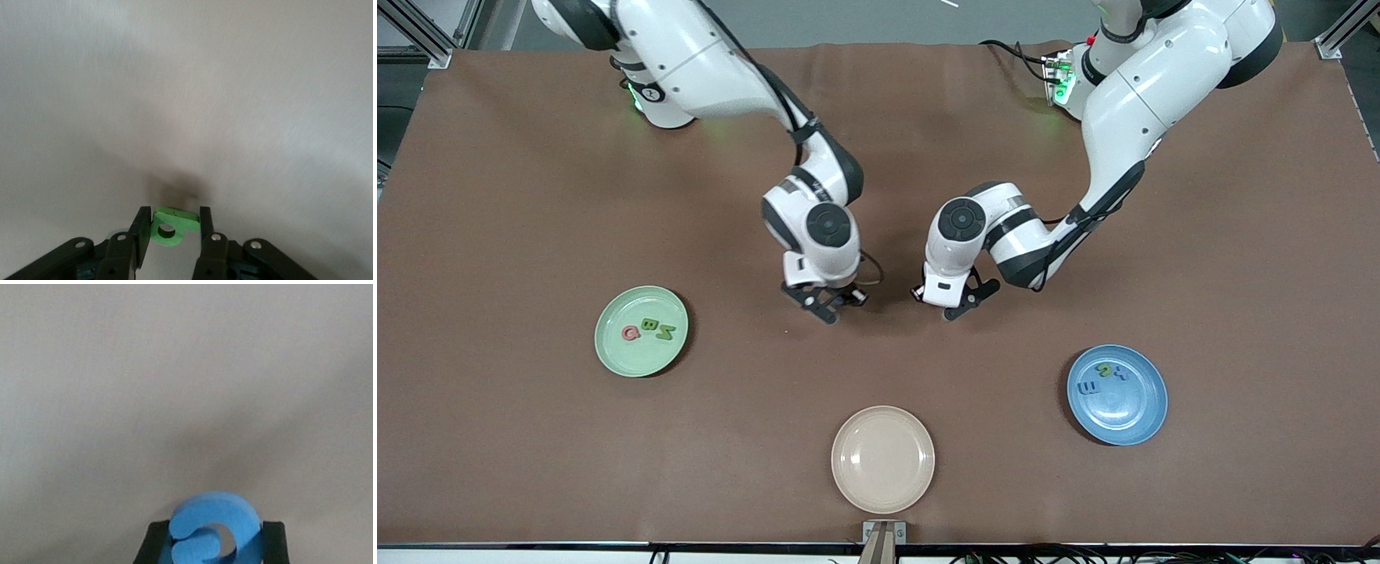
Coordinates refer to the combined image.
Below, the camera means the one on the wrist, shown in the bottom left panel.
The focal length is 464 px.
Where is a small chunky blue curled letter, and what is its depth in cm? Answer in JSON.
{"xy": [215, 539], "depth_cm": 14.7}
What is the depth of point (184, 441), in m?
0.182
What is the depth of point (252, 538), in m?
0.146
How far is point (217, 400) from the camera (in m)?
0.181
